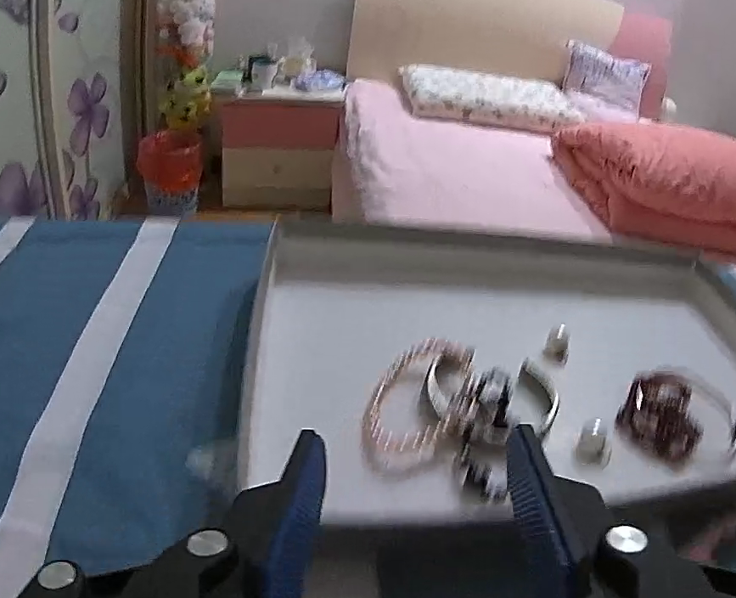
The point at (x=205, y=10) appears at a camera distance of 1.73 m.
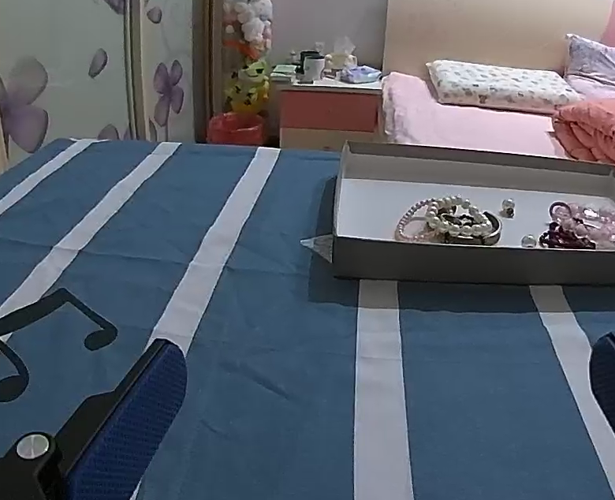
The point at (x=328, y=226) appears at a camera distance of 0.43 m.
